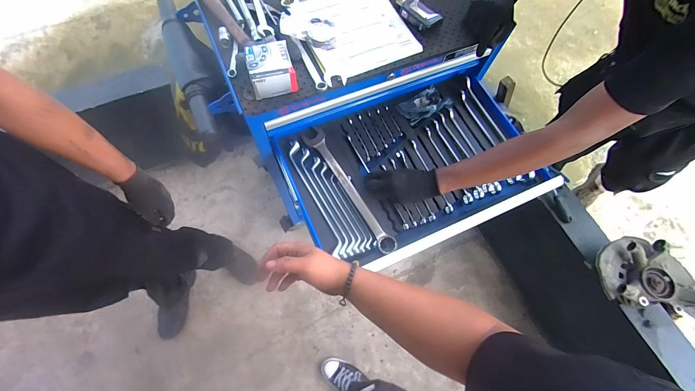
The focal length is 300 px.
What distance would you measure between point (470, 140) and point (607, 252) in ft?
1.977

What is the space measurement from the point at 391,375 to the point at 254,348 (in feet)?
1.898

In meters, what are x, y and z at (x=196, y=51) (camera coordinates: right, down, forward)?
(-0.353, -0.336, 0.692)

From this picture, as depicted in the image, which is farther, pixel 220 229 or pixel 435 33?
pixel 220 229

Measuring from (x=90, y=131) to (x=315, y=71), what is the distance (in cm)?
44.0

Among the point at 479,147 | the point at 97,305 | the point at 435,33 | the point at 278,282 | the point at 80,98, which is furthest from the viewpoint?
the point at 80,98

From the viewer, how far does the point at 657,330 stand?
93.9cm

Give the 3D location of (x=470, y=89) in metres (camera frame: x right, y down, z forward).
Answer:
(0.345, -0.297, 0.830)

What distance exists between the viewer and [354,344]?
4.086 ft

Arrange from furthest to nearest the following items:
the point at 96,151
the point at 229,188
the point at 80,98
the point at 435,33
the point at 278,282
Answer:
1. the point at 229,188
2. the point at 80,98
3. the point at 435,33
4. the point at 96,151
5. the point at 278,282

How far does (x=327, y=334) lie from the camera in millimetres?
1280

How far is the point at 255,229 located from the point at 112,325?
2.328 ft

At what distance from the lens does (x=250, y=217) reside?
4.915 ft

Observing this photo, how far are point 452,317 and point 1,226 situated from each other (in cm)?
71.4

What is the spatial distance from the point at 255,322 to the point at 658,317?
55.29 inches

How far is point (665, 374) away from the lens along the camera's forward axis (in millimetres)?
968

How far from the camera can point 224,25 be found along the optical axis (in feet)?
2.122

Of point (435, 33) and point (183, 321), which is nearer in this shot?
point (435, 33)

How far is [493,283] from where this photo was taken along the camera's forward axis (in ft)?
4.591

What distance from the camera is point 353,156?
0.746 metres

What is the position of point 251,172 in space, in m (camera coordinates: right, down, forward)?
(-0.512, -0.122, 1.578)

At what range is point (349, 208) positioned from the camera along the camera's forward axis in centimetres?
69.2

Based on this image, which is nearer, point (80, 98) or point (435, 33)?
point (435, 33)
